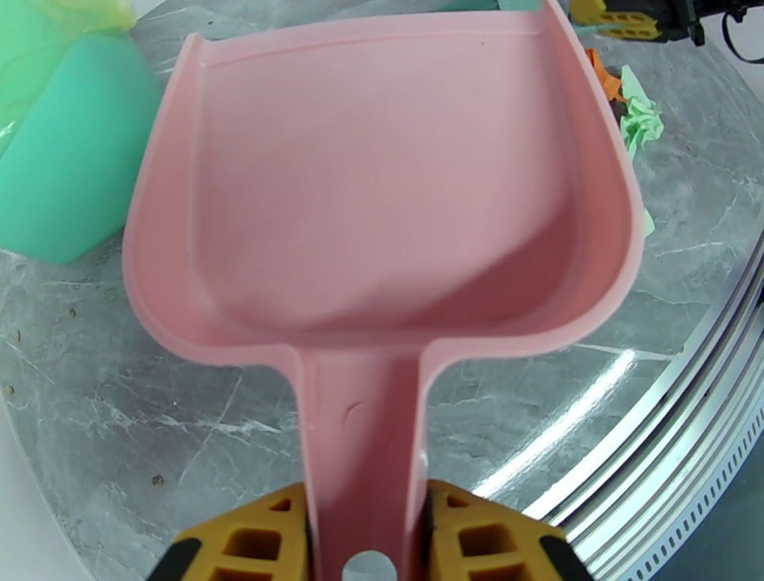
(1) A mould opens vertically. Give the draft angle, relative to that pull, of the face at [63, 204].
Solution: 4°
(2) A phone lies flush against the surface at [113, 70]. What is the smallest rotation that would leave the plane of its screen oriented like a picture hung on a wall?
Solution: 6°
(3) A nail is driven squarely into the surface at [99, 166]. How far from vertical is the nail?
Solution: 87°
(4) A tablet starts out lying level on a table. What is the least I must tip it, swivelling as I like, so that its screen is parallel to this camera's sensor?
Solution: 11°
